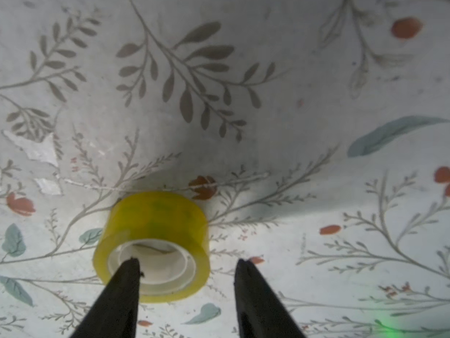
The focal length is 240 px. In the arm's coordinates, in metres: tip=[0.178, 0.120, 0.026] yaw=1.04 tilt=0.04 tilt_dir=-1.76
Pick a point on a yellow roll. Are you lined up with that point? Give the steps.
Yellow roll: at (155, 231)
Going straight down, the gripper lands at: (193, 262)
Error right in the image ≈ -0.014 m
Error up in the image ≈ 0.016 m
Image right, in the arm's axes = (cos(yaw), sin(yaw)) = (cos(1.04), sin(1.04)) = (0.506, 0.862)
Image up, in the arm's axes = (-sin(yaw), cos(yaw)) = (-0.862, 0.506)
Move = error right × image right + error up × image up = -0.014 × (0.506, 0.862) + 0.016 × (-0.862, 0.506) = (-0.021, -0.004) m
Goal = tip + move = (0.178, 0.120) + (-0.021, -0.004) = (0.157, 0.116) m
Length of the move = √((-0.021)² + (-0.004)²) = 0.021 m
Lined up (within 0.02 m)? 0.021 ≥ 0.02, so no
